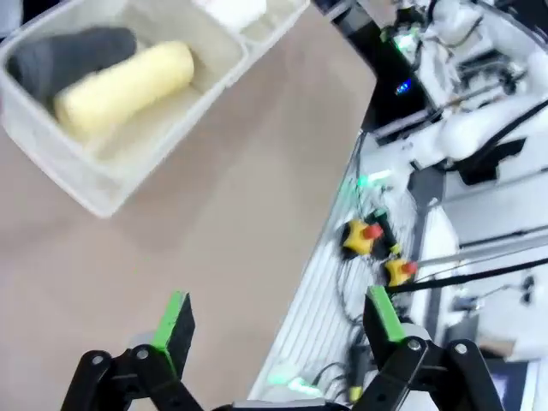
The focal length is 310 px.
Judging by eye, the yellow towel near (124, 85) is 34.1 cm from the camera.
Looking at pixel (453, 151) and pixel (288, 68), what sits nearer the lens is pixel (288, 68).
The photo places pixel (164, 223) at a depth of 41.3 cm.
